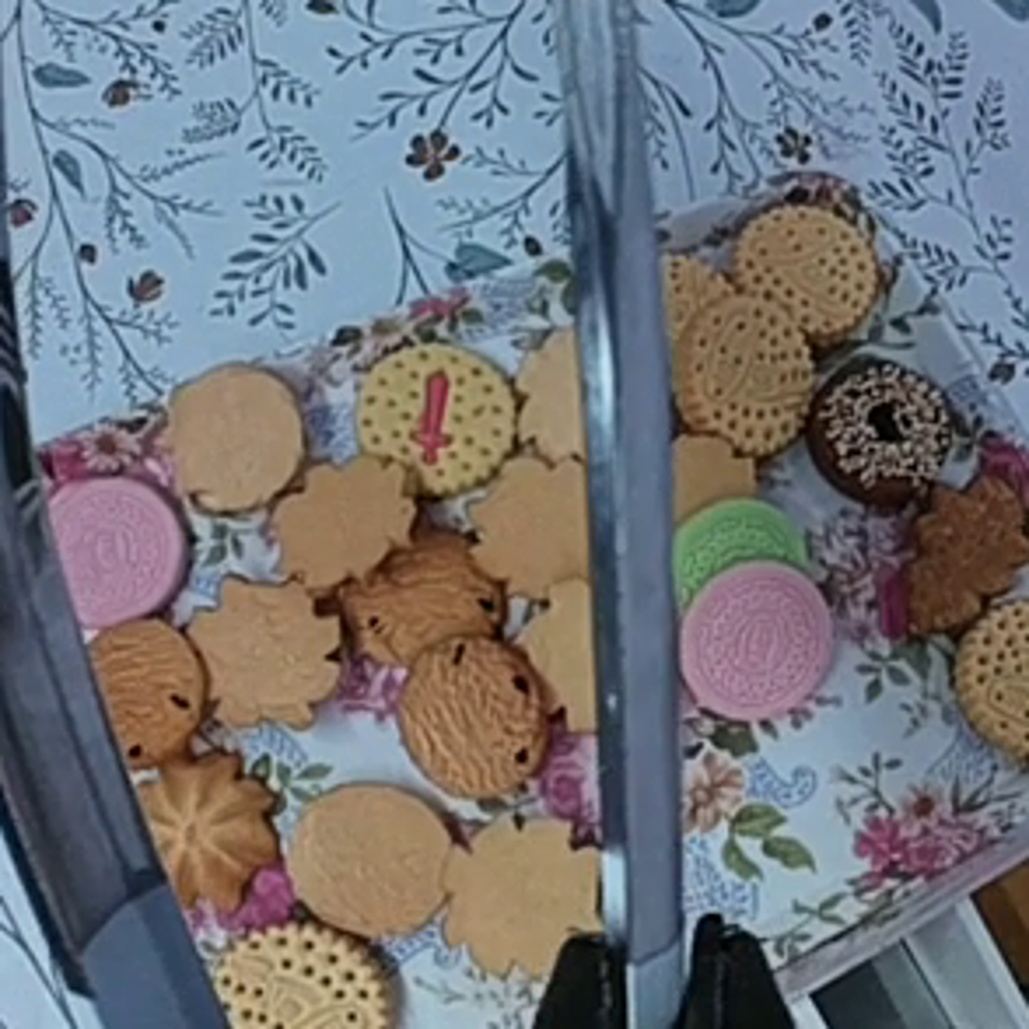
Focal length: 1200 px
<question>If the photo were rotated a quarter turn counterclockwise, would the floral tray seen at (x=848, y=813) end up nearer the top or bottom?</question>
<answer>top</answer>
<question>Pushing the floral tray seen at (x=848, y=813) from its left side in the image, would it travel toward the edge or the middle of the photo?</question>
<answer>the edge</answer>
